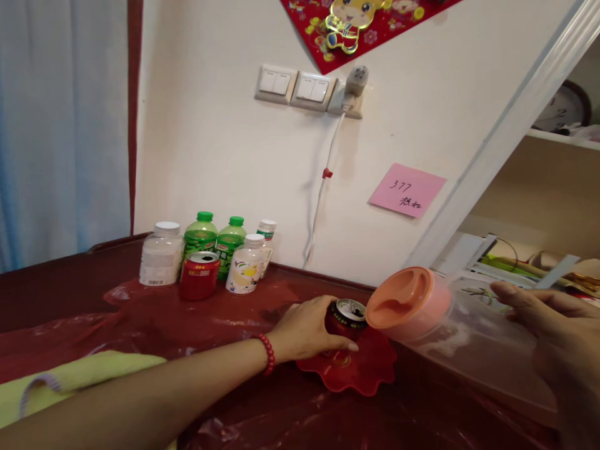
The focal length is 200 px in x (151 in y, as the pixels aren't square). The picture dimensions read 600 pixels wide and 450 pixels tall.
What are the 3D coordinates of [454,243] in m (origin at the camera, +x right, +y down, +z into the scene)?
(0.464, 0.076, 0.579)

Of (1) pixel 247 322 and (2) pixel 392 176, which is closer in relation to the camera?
(1) pixel 247 322

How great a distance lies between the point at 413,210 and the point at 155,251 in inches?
23.27

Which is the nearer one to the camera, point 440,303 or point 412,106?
point 440,303

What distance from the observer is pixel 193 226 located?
1.454ft

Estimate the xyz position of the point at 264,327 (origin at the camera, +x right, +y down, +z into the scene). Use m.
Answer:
(-0.065, 0.249, 0.364)

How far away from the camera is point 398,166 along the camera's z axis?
0.473m

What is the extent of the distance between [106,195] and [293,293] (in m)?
0.554

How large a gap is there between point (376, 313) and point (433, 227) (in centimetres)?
37.6

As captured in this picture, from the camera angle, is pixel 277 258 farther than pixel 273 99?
Yes

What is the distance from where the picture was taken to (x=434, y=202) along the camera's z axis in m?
0.490

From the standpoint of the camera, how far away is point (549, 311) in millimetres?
168

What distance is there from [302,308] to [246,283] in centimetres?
16.6

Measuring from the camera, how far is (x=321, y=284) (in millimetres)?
553

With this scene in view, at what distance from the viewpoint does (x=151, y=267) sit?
397mm

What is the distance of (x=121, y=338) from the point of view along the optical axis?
293 millimetres

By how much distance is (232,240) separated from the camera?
485 mm

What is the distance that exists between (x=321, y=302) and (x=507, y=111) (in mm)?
634

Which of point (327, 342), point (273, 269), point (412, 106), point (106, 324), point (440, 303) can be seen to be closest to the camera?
point (440, 303)

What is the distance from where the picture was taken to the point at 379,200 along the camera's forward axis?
502 millimetres

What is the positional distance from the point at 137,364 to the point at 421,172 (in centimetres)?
66.4

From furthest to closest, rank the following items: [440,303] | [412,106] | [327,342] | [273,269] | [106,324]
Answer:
1. [273,269]
2. [412,106]
3. [106,324]
4. [327,342]
5. [440,303]

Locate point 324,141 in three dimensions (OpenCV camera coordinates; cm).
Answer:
(5.9, -26.4, 46.9)
